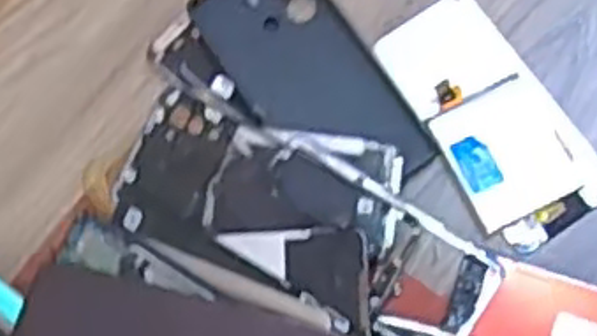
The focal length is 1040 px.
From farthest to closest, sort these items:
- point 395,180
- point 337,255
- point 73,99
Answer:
point 73,99 > point 395,180 > point 337,255

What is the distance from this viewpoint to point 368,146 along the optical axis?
0.569m

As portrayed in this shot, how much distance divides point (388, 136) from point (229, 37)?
0.114 m

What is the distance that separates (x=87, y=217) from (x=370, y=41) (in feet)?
0.636

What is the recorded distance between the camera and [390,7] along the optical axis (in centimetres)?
62.9

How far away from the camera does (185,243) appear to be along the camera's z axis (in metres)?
0.540

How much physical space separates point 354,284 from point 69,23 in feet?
0.860

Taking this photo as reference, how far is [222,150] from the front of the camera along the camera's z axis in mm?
552

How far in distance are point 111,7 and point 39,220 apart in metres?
0.137

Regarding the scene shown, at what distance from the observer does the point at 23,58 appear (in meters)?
0.641

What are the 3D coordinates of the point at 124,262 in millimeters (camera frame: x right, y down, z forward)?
(-89, 49, 541)

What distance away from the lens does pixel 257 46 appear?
2.035 feet

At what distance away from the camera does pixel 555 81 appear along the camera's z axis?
60.2 centimetres

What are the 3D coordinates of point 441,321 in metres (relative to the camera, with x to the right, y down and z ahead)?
(0.075, 0.080, 0.541)

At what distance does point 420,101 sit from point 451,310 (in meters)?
0.129

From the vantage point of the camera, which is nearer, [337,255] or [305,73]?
[337,255]

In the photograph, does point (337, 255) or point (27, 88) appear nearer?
point (337, 255)

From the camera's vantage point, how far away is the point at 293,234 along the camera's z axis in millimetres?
521

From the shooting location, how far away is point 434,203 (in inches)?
23.14

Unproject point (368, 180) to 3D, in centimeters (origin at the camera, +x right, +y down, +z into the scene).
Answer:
(3.8, 0.7, 56.3)

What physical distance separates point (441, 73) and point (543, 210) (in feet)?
0.329

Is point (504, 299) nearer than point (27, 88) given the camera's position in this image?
Yes

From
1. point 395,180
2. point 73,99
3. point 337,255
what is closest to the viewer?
point 337,255
